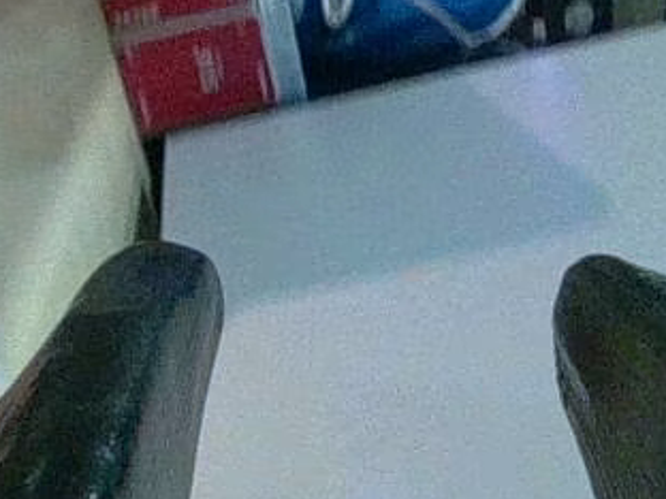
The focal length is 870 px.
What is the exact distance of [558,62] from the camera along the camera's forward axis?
0.851 meters

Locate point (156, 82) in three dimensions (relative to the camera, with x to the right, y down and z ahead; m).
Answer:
(-0.182, -0.173, 0.891)

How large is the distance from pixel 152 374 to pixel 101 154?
66.6 centimetres

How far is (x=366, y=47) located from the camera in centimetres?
96.5

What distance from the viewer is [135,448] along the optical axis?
67 mm

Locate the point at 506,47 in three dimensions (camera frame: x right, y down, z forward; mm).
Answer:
(204, -236, 1010)

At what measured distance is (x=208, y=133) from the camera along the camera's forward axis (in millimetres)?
855

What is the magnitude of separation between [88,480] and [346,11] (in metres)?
0.900

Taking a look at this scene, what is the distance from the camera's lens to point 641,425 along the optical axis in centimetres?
8.2

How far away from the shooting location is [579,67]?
83.5 centimetres

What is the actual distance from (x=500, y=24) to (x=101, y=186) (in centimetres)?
53.5

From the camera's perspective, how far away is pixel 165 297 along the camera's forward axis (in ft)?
0.275

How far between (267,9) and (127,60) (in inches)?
6.16

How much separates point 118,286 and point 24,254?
368mm

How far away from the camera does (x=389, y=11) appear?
0.952 meters

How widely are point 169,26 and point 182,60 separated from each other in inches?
1.45

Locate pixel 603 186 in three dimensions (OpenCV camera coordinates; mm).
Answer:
(179, -42, 576)

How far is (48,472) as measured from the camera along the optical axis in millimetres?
63
